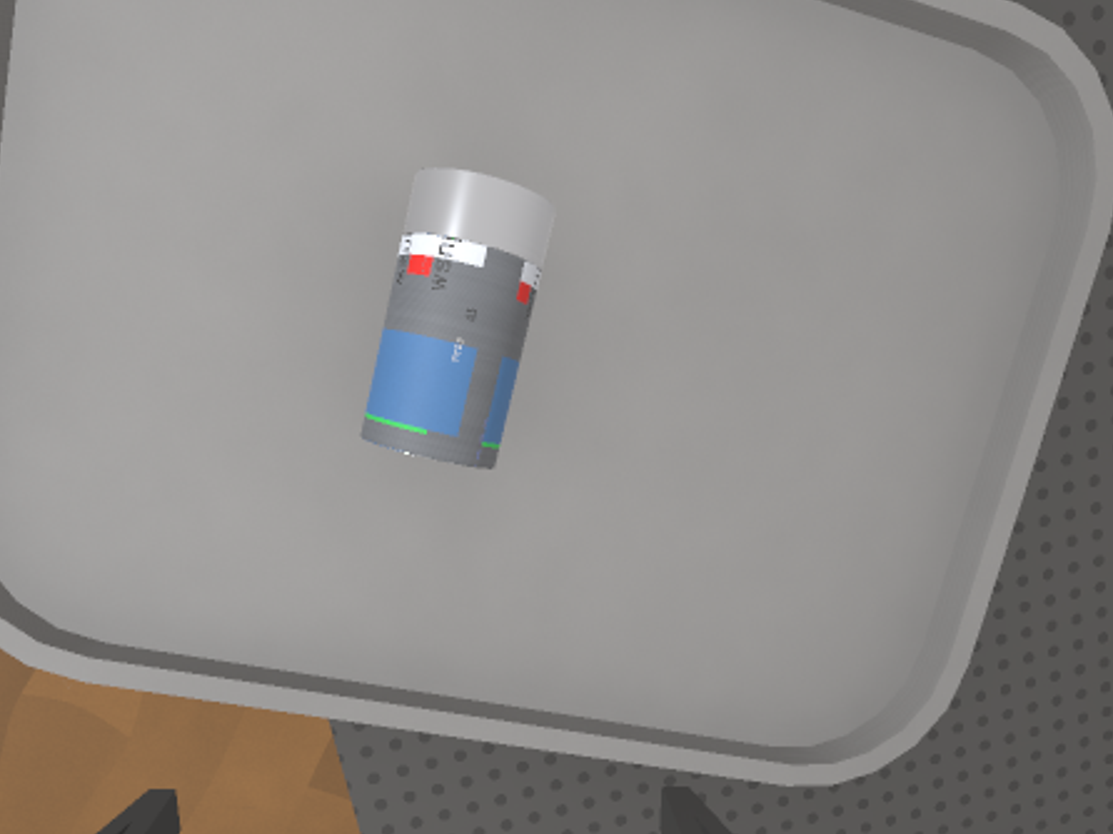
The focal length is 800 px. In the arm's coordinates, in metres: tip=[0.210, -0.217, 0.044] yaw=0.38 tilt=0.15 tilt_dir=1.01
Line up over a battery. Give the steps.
Battery: pixel (457, 315)
Spot straight below the gripper: (404, 627)
Gap right in the image ≈ 0.012 m
Gap up in the image ≈ 0.079 m
Image right, in the arm's axes = (cos(yaw), sin(yaw)) = (cos(0.38), sin(0.38)) = (0.929, 0.371)
Image up, in the arm's axes = (-sin(yaw), cos(yaw)) = (-0.371, 0.929)
Move = gap right * image right + gap up * image up = 0.012 * (0.929, 0.371) + 0.079 * (-0.371, 0.929) = (-0.018, 0.078) m
Target = tip + move = (0.210, -0.217) + (-0.018, 0.078) = (0.192, -0.139) m
Length of the move = sqrt((-0.018)^2 + 0.078^2) = 0.080 m
Lined up before moving (within 0.02 m)? 0.080 >= 0.02, so no
